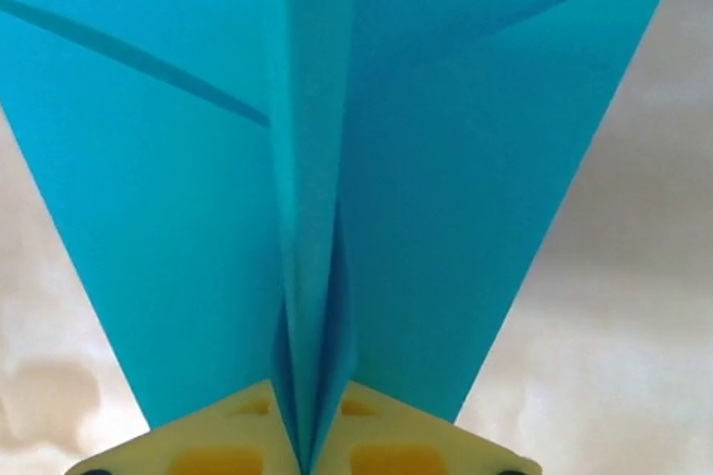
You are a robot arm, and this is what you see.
(1) how far to the teal paper near <181, 72> from the fingertips
Measure in centimetres.
Solution: 5.5
